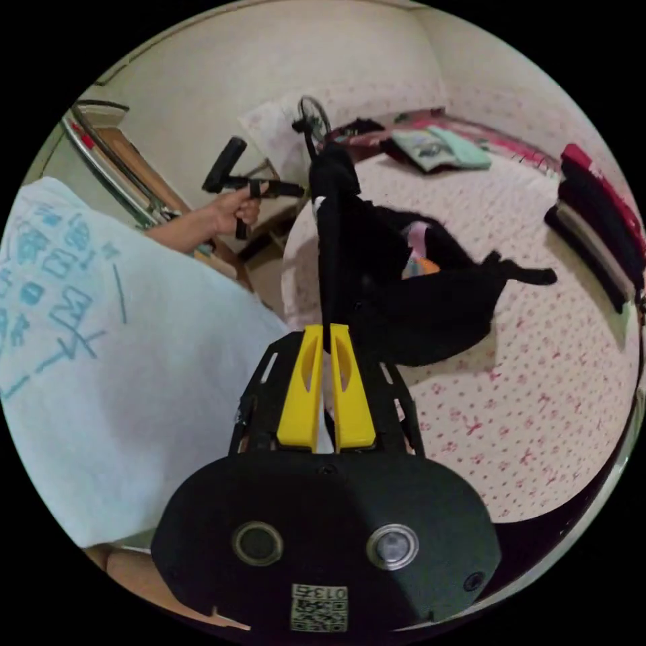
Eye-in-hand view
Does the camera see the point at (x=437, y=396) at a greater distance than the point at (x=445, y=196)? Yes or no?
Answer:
No
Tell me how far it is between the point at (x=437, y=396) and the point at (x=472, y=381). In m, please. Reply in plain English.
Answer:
It comes to 0.050 meters.
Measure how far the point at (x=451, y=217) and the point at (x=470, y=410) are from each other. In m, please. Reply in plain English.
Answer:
Somewhere around 0.364 meters.
